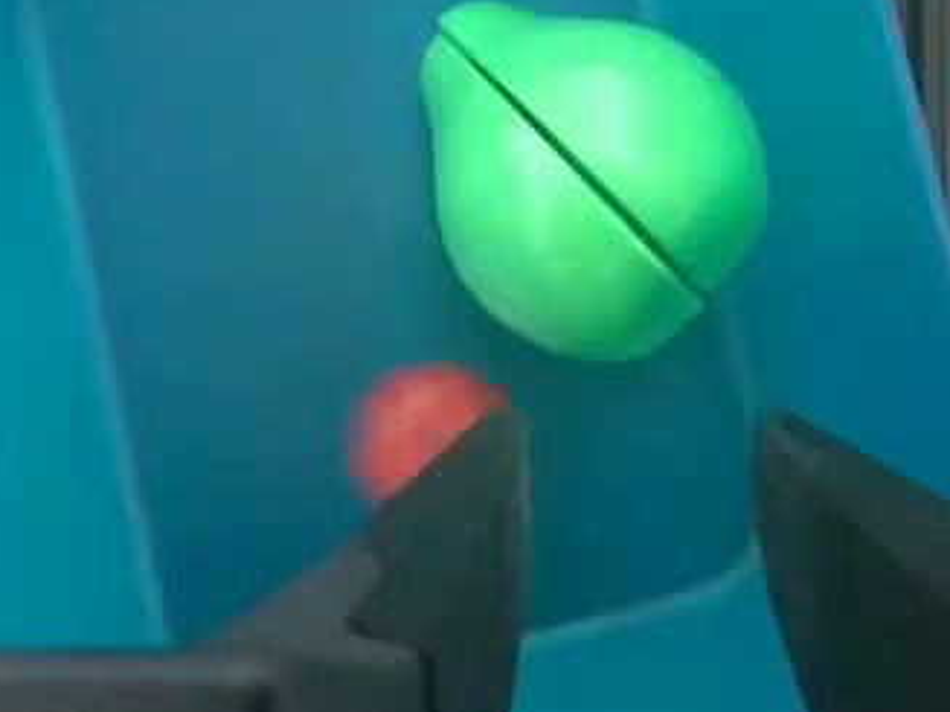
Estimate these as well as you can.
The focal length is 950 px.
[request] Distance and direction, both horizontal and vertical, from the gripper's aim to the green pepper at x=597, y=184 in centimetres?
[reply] 0.2 to the left, then 2.5 up
